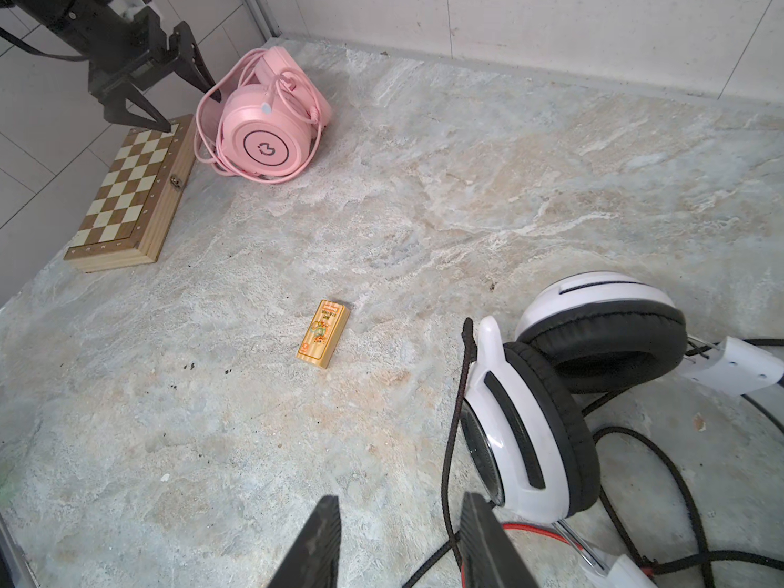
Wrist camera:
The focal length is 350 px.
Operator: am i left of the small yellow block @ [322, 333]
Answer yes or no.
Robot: no
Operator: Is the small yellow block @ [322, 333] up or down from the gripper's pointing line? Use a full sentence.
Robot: In the gripper's own frame, the vertical direction toward the small yellow block @ [322, 333] is down.
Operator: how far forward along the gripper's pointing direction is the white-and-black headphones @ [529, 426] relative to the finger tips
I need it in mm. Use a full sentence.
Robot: The along-axis distance from the fingertips to the white-and-black headphones @ [529, 426] works out to 79 millimeters.
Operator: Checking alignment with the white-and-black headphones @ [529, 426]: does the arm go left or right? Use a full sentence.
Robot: The white-and-black headphones @ [529, 426] is positioned to the gripper's right.
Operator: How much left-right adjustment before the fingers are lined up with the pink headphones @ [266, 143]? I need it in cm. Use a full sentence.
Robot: To line the gripper up with the pink headphones @ [266, 143], it needs to move 15 centimeters left.
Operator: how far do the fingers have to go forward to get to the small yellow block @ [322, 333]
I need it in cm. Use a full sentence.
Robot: Along the gripper's pointing direction, the small yellow block @ [322, 333] lies ahead of the fingertips by 23 centimeters.
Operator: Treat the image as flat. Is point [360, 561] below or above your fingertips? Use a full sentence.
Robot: In the image, point [360, 561] is below the fingertips.
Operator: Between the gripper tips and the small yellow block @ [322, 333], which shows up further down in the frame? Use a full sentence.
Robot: The gripper tips are further down in the frame.
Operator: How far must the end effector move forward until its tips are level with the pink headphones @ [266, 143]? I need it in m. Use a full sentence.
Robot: Along where the gripper points, the separation between its tips and the pink headphones @ [266, 143] is 0.40 meters.
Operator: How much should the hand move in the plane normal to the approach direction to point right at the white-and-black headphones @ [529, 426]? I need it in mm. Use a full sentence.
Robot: In the end effector's frame, pointing the fingers straight at the white-and-black headphones @ [529, 426] calls for a shift of 71 millimeters right and 47 millimeters down.
